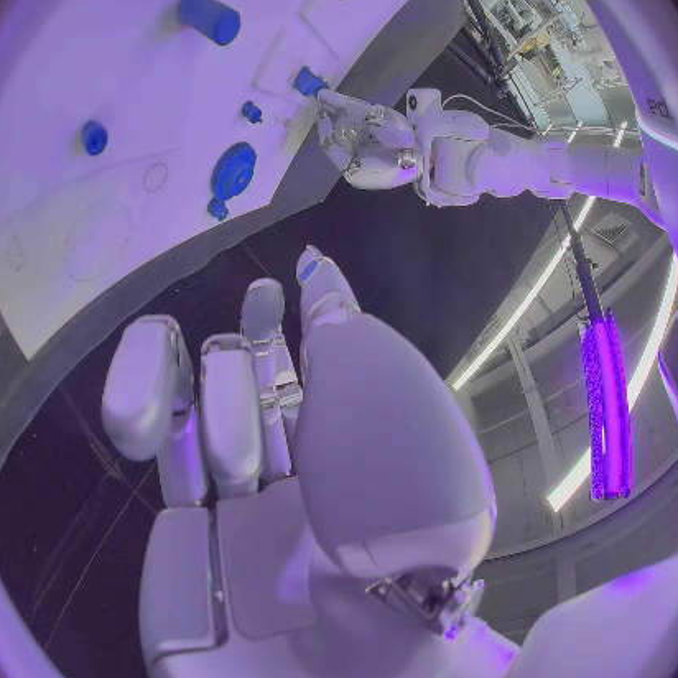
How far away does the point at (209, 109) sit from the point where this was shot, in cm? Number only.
12.9
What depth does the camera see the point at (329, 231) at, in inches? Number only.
35.3
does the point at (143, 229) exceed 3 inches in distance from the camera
yes
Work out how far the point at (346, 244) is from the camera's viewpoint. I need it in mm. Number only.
914
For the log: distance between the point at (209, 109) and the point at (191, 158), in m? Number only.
0.043
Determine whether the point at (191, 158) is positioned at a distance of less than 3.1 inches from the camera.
no
